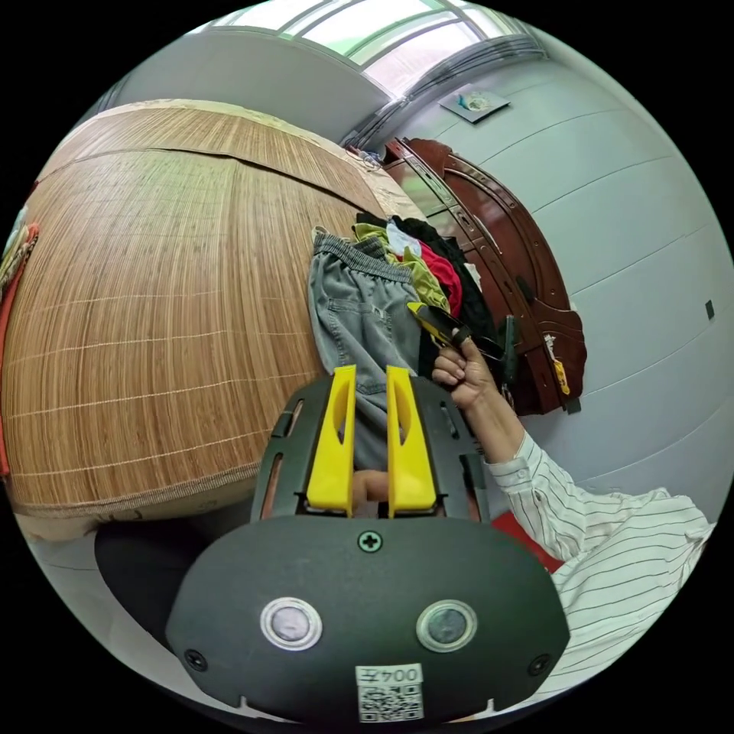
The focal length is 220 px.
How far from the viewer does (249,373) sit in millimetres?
278

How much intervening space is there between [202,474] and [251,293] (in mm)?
285

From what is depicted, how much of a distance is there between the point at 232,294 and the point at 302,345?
5.78 inches

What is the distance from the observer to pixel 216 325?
0.861 ft

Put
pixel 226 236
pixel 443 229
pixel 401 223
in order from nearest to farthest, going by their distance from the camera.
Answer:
pixel 226 236
pixel 401 223
pixel 443 229

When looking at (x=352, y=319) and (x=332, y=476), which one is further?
(x=352, y=319)

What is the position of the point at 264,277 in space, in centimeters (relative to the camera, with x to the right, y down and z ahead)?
(-19.4, -17.9, 35.0)

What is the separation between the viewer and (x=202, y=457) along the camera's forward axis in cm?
20.0

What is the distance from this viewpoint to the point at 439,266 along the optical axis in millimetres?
711

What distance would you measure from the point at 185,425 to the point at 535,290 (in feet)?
5.239

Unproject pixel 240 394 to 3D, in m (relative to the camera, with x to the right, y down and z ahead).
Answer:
(-0.172, 0.029, 0.258)

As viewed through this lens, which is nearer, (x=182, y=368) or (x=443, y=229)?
(x=182, y=368)

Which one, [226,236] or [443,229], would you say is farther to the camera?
[443,229]

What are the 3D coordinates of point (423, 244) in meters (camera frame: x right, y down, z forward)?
(0.231, -0.546, 0.801)

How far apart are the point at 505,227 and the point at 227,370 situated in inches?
65.82

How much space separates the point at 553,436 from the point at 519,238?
1315mm

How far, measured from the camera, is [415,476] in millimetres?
68

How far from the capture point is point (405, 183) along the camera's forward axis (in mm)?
1271

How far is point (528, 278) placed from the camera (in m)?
1.035

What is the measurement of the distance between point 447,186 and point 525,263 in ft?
2.605

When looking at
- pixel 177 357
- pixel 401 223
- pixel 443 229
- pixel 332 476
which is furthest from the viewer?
pixel 443 229

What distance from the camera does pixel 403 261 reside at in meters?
0.632

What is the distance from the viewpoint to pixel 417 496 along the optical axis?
62 mm
